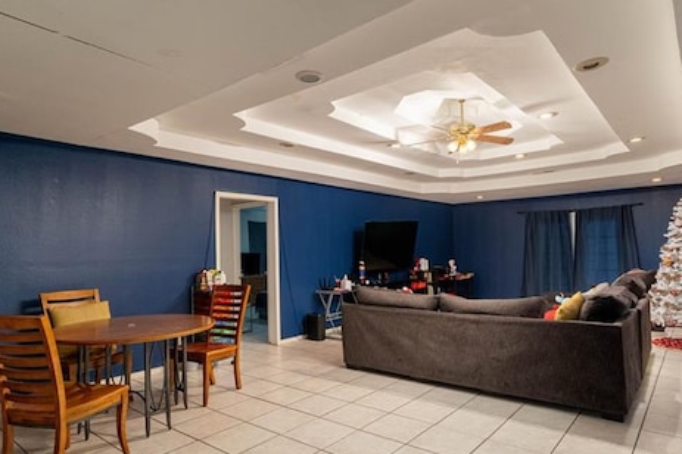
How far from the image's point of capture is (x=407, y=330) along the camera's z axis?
12.8 ft

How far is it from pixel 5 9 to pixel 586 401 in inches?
161

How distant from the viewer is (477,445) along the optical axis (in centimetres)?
260

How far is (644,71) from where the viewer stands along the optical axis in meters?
2.86

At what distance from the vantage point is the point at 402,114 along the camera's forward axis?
4522 millimetres

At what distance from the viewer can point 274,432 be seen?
9.47 ft

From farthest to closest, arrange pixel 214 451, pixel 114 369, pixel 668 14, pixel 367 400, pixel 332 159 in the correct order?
pixel 332 159, pixel 114 369, pixel 367 400, pixel 214 451, pixel 668 14

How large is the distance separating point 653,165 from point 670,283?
165 cm

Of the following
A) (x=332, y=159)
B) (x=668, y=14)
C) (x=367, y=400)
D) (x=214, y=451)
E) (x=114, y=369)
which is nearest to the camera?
(x=668, y=14)

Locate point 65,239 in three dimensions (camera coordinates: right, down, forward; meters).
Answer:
(-2.61, 0.13, 4.00)

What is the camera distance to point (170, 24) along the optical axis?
6.41 feet

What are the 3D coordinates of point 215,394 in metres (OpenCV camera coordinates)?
(-1.13, 1.52, 3.73)

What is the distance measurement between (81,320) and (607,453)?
404 cm

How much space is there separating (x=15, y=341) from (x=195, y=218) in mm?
2876

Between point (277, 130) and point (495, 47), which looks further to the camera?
point (277, 130)

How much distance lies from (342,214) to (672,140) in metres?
4.42

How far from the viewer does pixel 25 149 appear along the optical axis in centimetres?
381

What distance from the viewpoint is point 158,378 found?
426 cm

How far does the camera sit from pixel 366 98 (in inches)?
159

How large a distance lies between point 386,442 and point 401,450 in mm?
134

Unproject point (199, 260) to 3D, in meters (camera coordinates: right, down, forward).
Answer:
(-1.70, 0.41, 5.03)

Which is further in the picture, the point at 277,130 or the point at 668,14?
the point at 277,130

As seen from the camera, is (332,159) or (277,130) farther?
(332,159)
